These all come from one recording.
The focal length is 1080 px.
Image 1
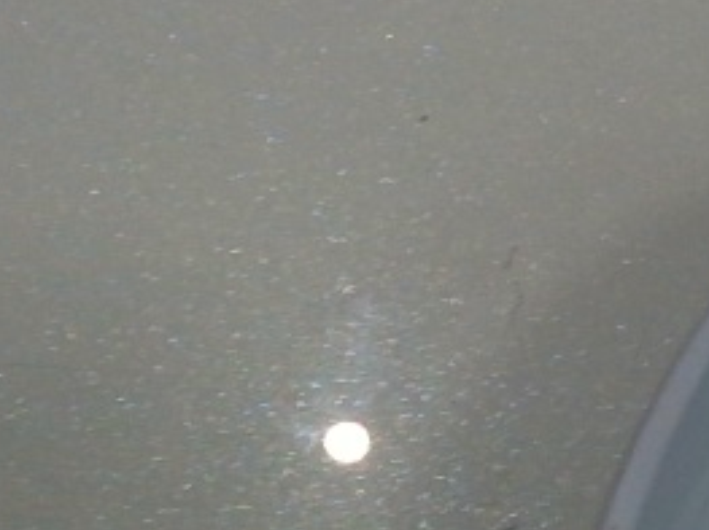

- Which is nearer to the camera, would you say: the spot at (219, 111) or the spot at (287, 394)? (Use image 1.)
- The spot at (287, 394).
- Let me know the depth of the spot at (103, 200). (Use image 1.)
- 14.9 cm.
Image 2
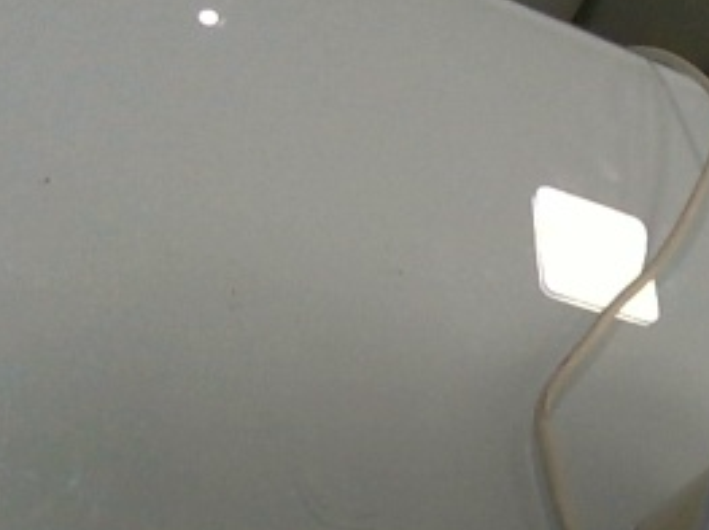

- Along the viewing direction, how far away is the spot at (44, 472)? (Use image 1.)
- 12.7 cm.
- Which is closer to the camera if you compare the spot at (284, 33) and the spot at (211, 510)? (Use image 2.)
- The spot at (211, 510).
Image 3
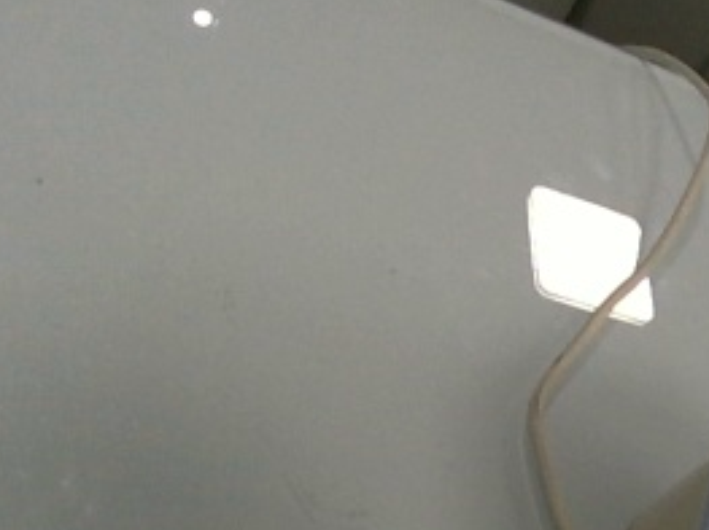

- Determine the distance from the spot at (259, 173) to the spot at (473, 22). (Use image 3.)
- 22.8 cm.
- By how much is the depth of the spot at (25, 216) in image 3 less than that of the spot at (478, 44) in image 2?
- 21.3 cm.
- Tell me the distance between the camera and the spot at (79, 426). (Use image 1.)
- 13.0 cm.
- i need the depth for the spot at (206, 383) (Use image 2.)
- 44.7 cm.
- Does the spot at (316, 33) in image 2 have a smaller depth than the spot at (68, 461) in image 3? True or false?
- False.
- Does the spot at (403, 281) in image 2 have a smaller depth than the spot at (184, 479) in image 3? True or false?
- False.
